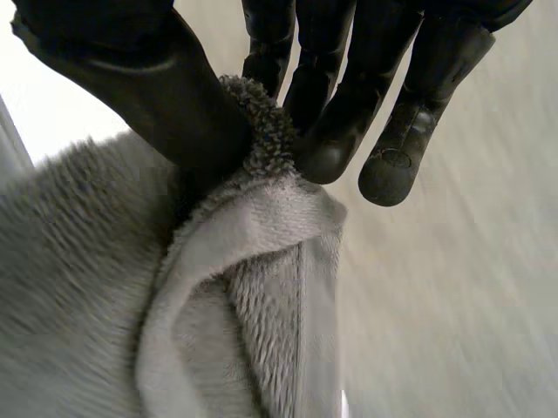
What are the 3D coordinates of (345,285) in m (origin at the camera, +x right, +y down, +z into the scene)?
(0.121, 0.137, 0.595)

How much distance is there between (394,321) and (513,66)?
0.424 meters

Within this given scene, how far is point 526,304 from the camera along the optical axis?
1.673ft

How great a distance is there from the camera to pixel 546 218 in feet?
1.594

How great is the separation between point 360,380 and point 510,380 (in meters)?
0.233

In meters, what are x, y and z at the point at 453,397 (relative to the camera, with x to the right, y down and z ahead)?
(0.295, 0.318, 0.563)

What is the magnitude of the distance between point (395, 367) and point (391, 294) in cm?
13.1

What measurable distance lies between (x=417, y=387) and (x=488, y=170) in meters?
0.378

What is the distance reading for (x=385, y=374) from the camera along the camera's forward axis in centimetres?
59.5

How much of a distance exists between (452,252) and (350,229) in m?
0.159

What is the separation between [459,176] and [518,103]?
124 millimetres

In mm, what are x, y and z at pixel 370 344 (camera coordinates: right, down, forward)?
(164, 241, 596)

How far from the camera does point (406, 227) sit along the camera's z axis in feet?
1.802

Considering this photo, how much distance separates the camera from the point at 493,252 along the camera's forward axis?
20.22 inches

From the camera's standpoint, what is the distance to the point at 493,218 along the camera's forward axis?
507mm

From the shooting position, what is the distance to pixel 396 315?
0.575 meters

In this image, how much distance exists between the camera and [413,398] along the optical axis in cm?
58.5

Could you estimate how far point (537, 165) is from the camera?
0.480 meters
